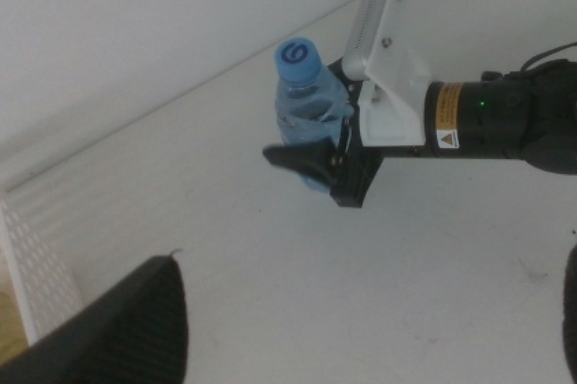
Query: The bottle at <312, 104> within 720 mm of the fingers' ends? (Y/N)
Result: Y.
